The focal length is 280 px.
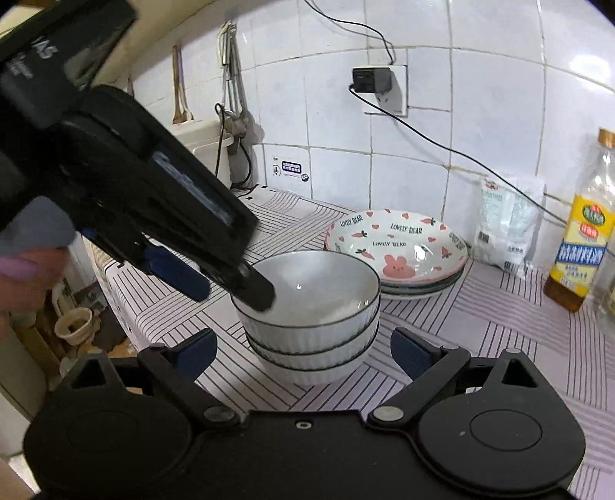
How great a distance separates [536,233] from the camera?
1.118 feet

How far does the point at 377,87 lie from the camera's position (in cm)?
35.6

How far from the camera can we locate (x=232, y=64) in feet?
1.874

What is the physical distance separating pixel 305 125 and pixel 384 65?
22.8 centimetres

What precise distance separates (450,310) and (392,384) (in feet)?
0.449

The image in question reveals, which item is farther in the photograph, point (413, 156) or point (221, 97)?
point (221, 97)

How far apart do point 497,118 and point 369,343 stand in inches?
15.12

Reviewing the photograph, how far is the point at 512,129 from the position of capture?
0.303 meters

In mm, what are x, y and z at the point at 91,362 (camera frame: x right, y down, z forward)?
(-67, 30, 69)

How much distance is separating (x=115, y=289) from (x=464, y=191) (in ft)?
2.037

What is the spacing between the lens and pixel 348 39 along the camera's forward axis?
1.283 feet

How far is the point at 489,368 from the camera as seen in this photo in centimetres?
7.5

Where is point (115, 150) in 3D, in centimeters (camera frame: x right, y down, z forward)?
(-6.3, -3.9, 7.6)

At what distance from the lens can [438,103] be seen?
0.363m

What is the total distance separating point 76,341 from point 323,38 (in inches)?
73.43

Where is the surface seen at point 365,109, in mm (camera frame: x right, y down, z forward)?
(116, -283, 450)

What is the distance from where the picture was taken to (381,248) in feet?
1.330

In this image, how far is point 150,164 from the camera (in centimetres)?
8.5

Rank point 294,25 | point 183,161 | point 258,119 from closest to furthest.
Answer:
point 183,161 < point 294,25 < point 258,119

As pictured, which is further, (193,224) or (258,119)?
(258,119)

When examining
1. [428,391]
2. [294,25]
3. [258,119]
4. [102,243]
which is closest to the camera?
[428,391]

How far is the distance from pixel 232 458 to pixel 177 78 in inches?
40.88

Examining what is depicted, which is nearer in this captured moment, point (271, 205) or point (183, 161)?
point (183, 161)
